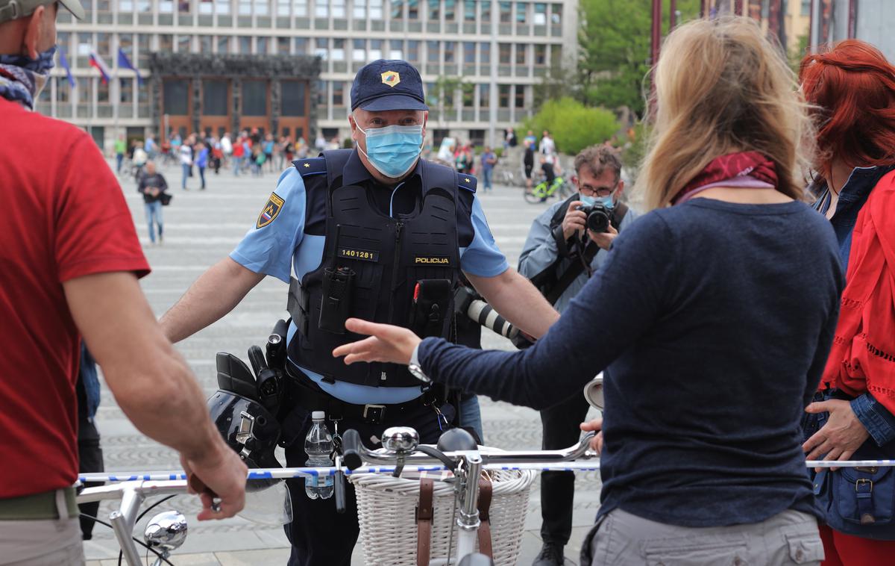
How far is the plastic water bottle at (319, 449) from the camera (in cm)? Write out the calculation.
Endpoints: (319, 410), (319, 498)
Actual size ≈ 26.4 cm
Size in pixels = 498 − 410 = 88 px
Focal length ≈ 1110 px
Depth = focal length × actual size ÷ size in pixels = 1110 × 26.4 ÷ 88 = 333.0 cm
